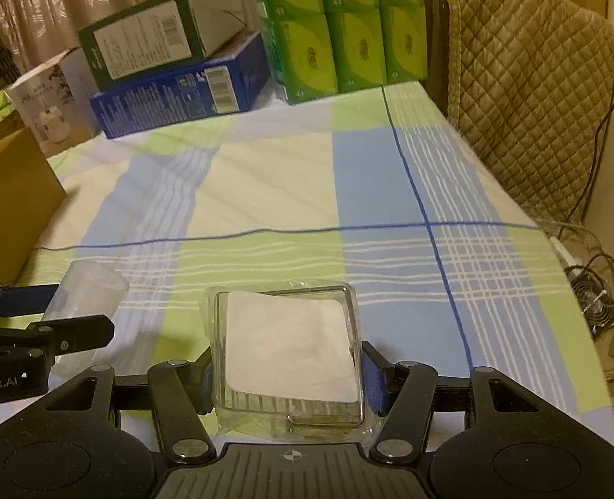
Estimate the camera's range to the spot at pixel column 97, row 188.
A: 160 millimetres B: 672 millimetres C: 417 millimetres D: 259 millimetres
C
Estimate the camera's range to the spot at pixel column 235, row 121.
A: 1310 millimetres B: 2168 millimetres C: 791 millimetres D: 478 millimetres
D
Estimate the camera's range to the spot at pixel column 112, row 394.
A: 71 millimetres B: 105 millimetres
A
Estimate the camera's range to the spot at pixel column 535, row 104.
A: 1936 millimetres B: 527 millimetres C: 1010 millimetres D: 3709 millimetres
B
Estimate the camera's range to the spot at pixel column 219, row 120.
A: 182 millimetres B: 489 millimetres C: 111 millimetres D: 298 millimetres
B
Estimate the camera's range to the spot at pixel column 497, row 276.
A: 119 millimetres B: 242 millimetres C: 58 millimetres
B
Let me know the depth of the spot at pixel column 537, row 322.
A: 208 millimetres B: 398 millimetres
A
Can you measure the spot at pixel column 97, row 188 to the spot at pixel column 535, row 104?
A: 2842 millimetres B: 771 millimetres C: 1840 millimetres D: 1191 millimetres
B
